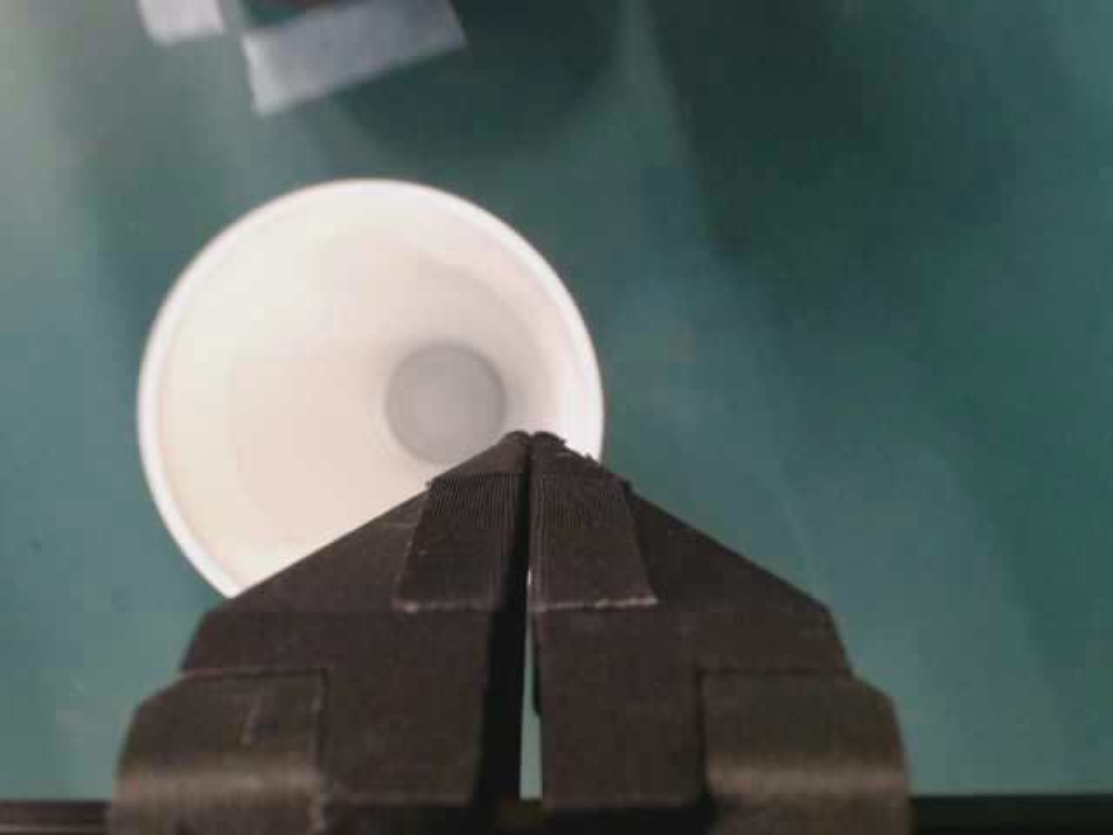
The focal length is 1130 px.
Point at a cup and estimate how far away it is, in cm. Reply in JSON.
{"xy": [369, 373], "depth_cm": 26.0}
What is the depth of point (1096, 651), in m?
0.263
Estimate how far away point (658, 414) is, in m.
0.267
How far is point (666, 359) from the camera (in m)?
0.266
